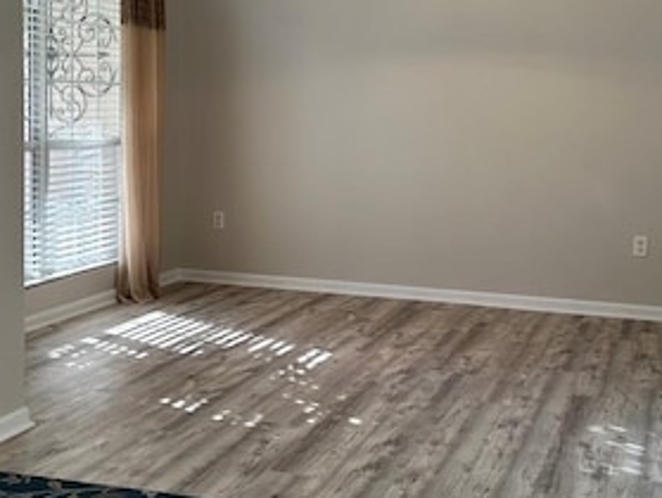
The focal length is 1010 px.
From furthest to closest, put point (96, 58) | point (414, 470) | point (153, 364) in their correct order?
point (96, 58) → point (153, 364) → point (414, 470)

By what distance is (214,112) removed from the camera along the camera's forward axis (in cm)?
693

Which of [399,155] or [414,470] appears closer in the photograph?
[414,470]

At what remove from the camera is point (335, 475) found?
11.6ft

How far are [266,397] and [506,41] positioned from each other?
297 centimetres

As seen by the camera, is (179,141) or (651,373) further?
(179,141)

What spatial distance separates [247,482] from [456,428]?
0.99m

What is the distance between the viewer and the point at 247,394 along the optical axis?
446 cm

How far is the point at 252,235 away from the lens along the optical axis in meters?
6.97

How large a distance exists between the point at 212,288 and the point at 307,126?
4.14 ft

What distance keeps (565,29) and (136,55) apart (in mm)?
2620

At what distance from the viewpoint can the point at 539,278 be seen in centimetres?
635

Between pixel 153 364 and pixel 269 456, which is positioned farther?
pixel 153 364

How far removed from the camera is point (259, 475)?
11.6 feet

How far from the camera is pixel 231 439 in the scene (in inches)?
152

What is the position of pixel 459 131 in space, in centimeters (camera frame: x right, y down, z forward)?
(81, -75, 638)

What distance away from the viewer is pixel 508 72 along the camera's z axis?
6240mm

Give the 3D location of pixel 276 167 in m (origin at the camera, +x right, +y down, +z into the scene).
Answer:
(-0.37, -0.56, 6.84)

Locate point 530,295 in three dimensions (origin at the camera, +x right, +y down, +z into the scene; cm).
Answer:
(125, 29, 638)

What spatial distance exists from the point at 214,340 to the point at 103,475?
6.33 feet

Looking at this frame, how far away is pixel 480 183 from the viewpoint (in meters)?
6.39

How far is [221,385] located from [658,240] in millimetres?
2960

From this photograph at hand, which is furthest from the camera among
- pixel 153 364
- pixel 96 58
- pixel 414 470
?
pixel 96 58
